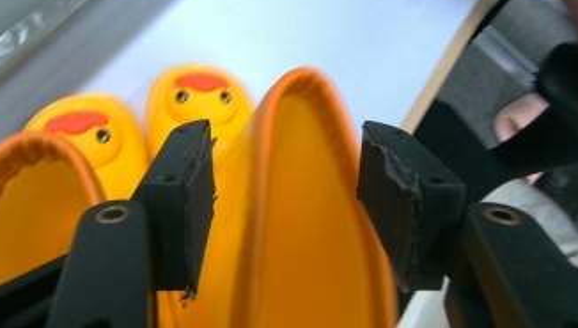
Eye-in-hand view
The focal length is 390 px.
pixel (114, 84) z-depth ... 29 centimeters
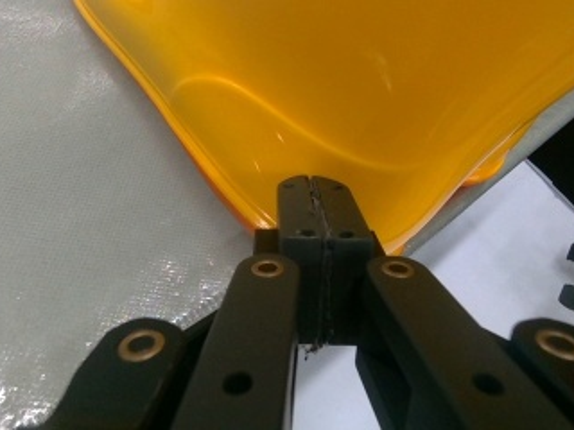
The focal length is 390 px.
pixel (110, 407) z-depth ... 5 centimeters
